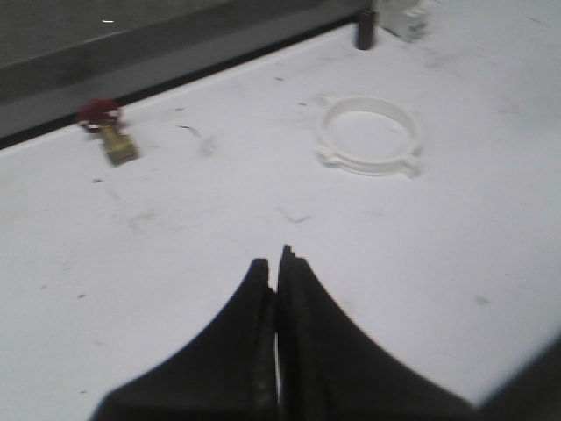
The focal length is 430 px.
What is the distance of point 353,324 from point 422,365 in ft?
0.966

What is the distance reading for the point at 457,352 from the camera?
347mm

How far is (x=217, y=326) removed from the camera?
83 mm

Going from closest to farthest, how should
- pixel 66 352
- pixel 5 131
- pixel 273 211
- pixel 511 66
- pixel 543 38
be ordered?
1. pixel 66 352
2. pixel 273 211
3. pixel 5 131
4. pixel 511 66
5. pixel 543 38

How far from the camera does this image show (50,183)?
1.560ft

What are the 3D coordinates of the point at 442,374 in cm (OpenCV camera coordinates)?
(12.4, 14.2, 33.5)

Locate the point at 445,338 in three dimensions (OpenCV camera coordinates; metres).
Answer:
(0.134, 0.121, 0.354)

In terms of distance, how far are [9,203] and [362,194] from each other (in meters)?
0.374

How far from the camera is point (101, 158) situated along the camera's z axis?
501 millimetres

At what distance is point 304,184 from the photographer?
1.546ft

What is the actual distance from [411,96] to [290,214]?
0.846 feet

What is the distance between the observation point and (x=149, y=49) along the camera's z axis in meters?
0.532

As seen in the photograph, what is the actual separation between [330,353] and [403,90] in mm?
559

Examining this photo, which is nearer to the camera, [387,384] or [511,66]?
[387,384]

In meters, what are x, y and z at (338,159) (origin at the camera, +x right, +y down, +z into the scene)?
(0.064, -0.036, 0.480)

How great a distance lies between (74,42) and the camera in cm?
48.4

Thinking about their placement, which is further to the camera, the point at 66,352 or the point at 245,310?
the point at 66,352

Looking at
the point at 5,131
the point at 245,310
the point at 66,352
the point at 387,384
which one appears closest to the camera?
the point at 387,384

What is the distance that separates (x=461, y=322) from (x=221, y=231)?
0.762 feet

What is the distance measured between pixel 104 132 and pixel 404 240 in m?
0.350

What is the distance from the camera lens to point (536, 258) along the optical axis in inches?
15.89

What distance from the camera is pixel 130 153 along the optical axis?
0.491 metres

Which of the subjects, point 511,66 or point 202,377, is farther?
point 511,66
